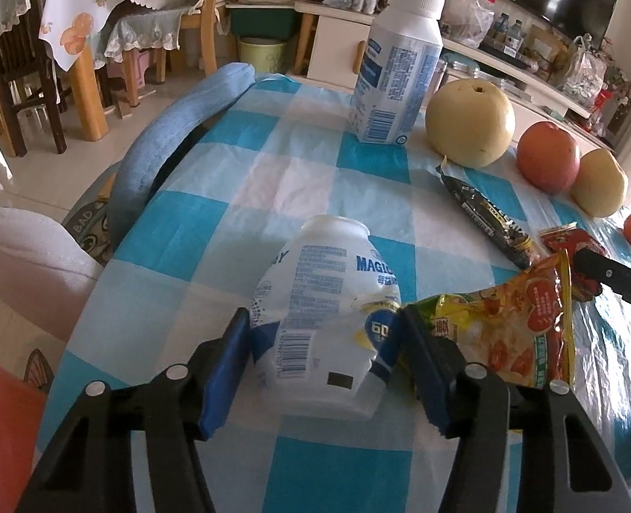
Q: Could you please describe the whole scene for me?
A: A black gripper is positioned around a white plastic bottle on a table covered with a checked cloth. Snack packets, round fruits and another white bottle are also on the table. Behind it are wooden furniture, a tiled floor and a cluttered surface along the wall.
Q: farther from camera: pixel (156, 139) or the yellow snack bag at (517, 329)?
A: pixel (156, 139)
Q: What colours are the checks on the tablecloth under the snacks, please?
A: Blue and white
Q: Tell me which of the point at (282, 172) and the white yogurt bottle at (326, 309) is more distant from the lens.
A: the point at (282, 172)
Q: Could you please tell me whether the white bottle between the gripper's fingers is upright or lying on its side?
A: The bottle between the gripper's fingers is standing upright.
